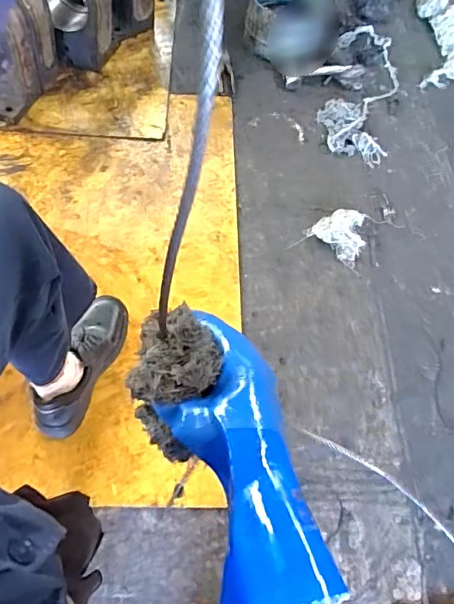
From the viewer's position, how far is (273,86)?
1.344 m

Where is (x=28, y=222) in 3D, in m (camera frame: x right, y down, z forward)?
(-0.232, -0.093, 0.533)

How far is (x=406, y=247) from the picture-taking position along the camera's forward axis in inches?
45.37

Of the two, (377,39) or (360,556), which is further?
(377,39)

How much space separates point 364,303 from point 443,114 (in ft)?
2.345

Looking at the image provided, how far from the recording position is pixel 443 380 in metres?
1.002

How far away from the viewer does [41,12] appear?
3.586ft

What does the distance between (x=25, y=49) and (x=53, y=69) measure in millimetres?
147

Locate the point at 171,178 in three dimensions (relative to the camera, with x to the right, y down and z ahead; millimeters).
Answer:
(-144, -319, 1181)

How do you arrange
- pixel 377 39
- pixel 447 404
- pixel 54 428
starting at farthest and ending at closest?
pixel 377 39, pixel 447 404, pixel 54 428

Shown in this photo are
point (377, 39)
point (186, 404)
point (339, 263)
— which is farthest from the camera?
point (377, 39)

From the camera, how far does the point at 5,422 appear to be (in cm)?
87.5

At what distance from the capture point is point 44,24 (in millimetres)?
1127

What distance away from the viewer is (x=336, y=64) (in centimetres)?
139.5

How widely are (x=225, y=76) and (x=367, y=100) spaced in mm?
427

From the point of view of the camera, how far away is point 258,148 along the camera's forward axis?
1.249 m

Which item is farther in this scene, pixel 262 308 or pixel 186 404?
pixel 262 308

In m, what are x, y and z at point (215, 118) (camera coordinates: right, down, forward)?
(-0.034, -0.518, 1.284)

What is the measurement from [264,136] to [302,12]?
19.85 inches

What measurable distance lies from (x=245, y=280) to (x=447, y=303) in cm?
45.2

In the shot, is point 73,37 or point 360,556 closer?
point 360,556

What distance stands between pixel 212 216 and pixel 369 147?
499mm

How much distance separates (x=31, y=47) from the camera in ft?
3.675
